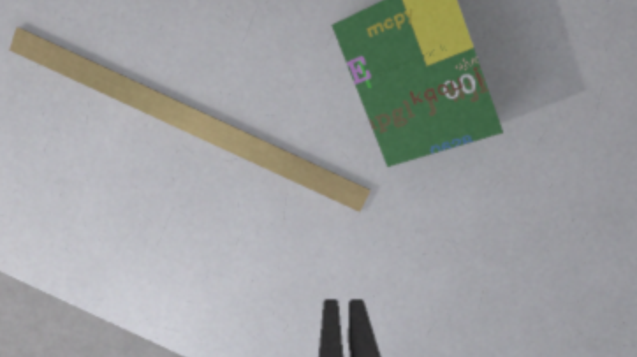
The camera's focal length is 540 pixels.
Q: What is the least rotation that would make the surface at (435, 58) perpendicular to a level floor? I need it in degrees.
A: 67
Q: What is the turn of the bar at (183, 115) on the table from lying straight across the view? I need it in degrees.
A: 25
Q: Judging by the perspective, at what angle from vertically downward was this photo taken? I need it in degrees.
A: 12
